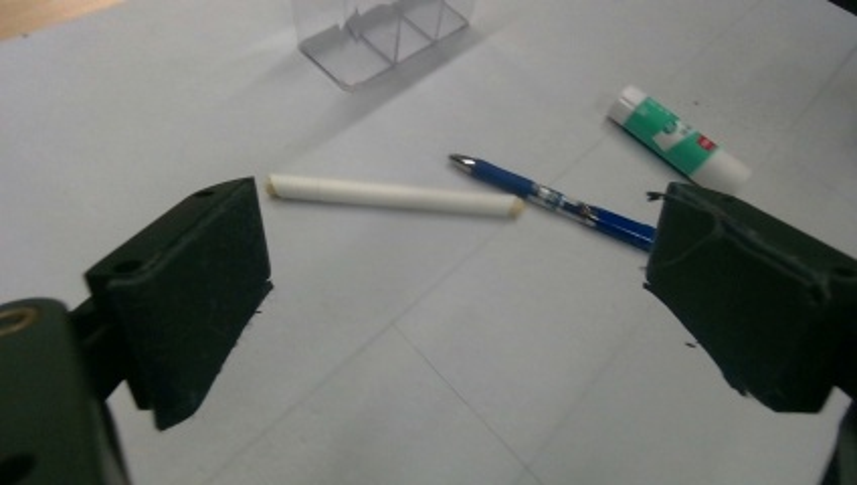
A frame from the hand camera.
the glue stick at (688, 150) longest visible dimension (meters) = 0.10
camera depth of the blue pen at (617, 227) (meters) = 0.26
